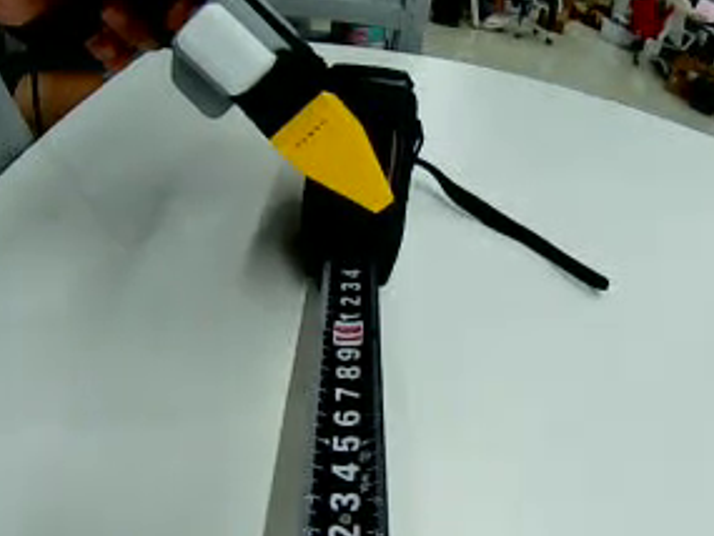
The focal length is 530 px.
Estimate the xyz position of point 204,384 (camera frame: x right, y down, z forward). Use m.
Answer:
(-0.059, 0.044, 0.195)

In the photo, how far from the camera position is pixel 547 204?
34.1cm

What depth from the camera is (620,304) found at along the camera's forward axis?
26.9cm

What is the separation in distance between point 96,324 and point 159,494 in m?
0.09

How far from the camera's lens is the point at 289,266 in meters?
0.26

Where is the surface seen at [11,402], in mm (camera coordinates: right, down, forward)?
(-138, 50, 172)

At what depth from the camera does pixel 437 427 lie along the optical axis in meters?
0.19

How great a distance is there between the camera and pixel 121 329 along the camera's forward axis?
21.0 centimetres

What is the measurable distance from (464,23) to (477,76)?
4.13 metres

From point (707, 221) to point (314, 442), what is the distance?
1.305ft

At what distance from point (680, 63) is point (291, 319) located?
5.09 meters

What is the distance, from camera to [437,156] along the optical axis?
14.51 inches

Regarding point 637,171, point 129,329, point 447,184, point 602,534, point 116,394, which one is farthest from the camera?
point 637,171

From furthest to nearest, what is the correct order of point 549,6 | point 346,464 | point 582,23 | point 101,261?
1. point 582,23
2. point 549,6
3. point 101,261
4. point 346,464

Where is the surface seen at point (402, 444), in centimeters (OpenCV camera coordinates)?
(1.7, 6.5, 18.6)

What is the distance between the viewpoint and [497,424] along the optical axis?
198 mm

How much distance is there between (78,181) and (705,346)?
38.6 cm

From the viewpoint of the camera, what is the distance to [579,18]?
4864 mm

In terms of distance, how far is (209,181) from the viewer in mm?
307

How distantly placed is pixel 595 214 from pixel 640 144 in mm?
205

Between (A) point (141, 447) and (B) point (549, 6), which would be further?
(B) point (549, 6)

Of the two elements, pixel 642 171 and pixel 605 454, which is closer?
pixel 605 454
